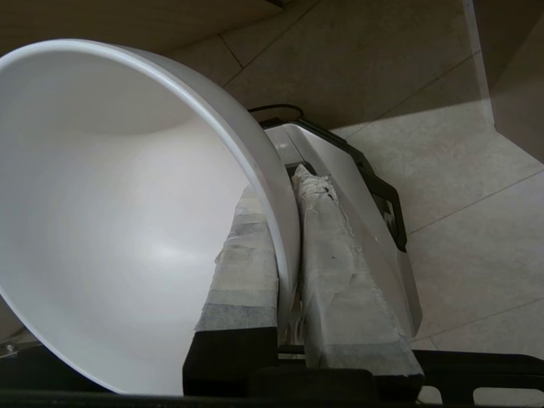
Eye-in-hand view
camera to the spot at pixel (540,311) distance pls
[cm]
~106.7 centimetres
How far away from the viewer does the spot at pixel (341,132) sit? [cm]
~104.1 centimetres
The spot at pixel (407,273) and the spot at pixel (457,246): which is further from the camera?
the spot at pixel (457,246)
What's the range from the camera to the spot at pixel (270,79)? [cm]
~104.0 centimetres
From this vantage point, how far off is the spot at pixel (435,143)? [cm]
~98.4 centimetres
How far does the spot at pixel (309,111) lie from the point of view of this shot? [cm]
~104.4 centimetres
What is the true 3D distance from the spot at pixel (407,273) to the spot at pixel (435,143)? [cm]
~35.4 centimetres
